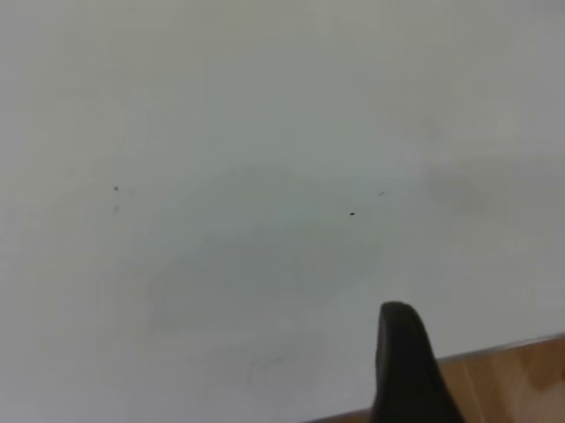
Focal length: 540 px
the wooden floor at pixel (503, 379) vs point (233, 158) nearer	the wooden floor at pixel (503, 379)
measured depth of point (345, 166)	49.2 cm
range to point (339, 307)	43.5 cm
